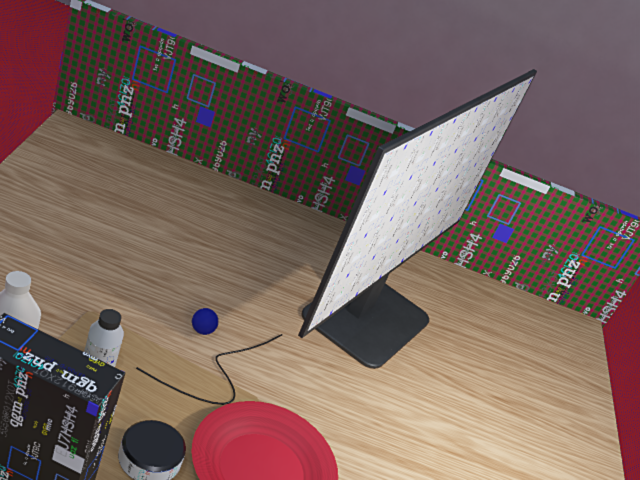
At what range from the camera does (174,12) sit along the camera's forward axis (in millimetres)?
4133

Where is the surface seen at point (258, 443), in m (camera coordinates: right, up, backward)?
(-0.088, -0.291, -1.256)

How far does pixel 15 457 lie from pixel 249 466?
321 millimetres

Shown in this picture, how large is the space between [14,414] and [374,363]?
0.639 meters

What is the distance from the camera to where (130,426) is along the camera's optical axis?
117.0 cm

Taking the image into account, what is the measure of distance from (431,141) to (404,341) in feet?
1.403

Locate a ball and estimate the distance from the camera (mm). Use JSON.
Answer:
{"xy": [205, 321], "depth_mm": 1376}

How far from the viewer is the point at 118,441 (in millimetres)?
1184

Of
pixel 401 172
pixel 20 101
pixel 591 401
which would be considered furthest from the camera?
pixel 20 101

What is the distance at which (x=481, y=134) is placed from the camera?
1.466 metres

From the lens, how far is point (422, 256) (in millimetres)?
1793

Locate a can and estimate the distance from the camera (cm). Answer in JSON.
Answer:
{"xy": [151, 451], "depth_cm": 114.5}

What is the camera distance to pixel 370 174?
1134 millimetres

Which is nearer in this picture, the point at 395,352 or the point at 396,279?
the point at 395,352

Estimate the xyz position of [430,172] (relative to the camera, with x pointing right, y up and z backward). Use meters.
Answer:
(0.170, 0.104, -1.346)

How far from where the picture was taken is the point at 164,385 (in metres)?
1.290

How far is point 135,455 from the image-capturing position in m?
1.132

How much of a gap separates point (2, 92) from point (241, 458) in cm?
262.9

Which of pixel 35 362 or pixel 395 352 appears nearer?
pixel 35 362
